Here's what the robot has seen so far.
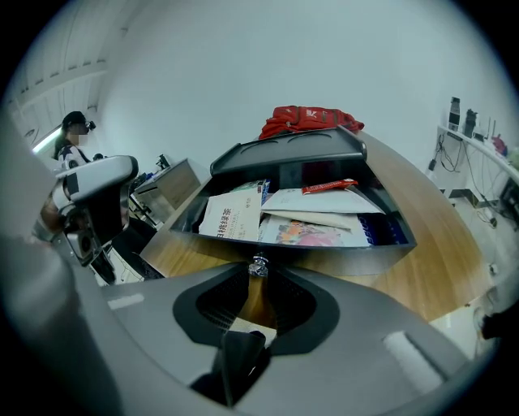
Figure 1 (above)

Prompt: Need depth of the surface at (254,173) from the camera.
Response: 0.185 m

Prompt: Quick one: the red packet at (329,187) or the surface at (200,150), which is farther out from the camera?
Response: The surface at (200,150)

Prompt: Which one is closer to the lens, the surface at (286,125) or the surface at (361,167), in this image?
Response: The surface at (361,167)

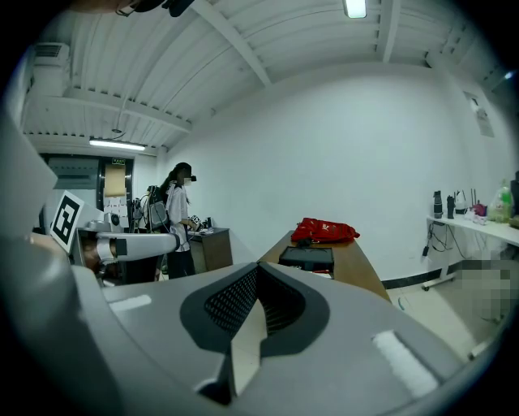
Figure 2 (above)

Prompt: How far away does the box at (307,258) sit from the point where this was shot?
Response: 0.496 m

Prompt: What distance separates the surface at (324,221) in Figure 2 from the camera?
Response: 0.993 m

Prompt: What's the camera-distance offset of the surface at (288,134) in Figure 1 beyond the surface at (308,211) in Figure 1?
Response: 0.122 m

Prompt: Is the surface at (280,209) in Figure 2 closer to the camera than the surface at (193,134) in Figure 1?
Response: No

